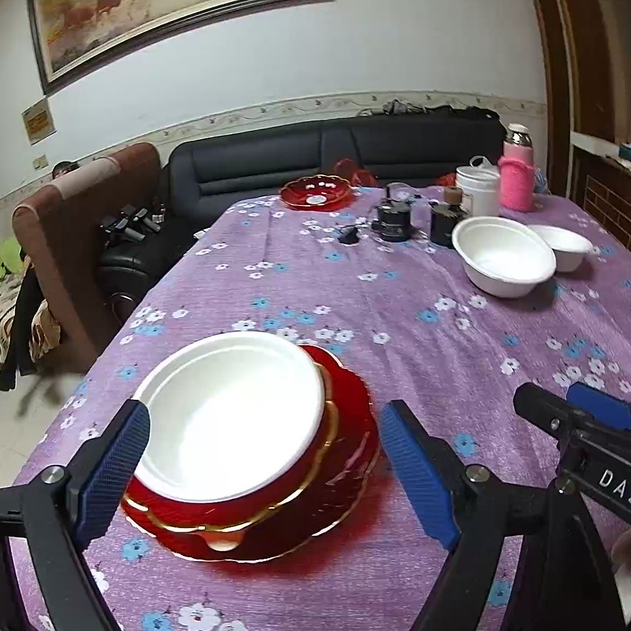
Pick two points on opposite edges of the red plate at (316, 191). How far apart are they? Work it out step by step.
Actual size ≈ 16.7 cm
Edges: (279, 192), (352, 192)
Apparent size = 352 - 279 = 73 px
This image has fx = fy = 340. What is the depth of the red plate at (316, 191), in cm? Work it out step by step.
Depth = focal length × actual size / apparent size = 340 × 16.7 / 73 = 77.8 cm
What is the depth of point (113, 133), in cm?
178.4
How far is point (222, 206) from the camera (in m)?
1.60
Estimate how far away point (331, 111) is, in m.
1.53
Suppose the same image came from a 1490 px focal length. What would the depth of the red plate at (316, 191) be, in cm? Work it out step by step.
Depth = focal length × actual size / apparent size = 1490 × 16.7 / 73 = 340.9 cm
